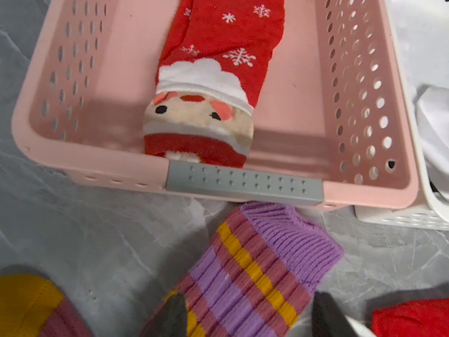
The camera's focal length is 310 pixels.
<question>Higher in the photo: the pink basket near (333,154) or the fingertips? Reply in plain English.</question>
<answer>The pink basket near (333,154) is higher in the photo.</answer>
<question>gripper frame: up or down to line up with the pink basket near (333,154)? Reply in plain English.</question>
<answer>For pointing at the pink basket near (333,154), the required vertical shift in the gripper frame is down.</answer>
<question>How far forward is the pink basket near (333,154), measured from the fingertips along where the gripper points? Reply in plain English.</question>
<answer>The remaining forward travel before the fingers are even with the pink basket near (333,154) is 0.166 m.</answer>
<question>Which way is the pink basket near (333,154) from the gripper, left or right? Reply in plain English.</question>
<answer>To line up with the pink basket near (333,154), the gripper must shift right.</answer>
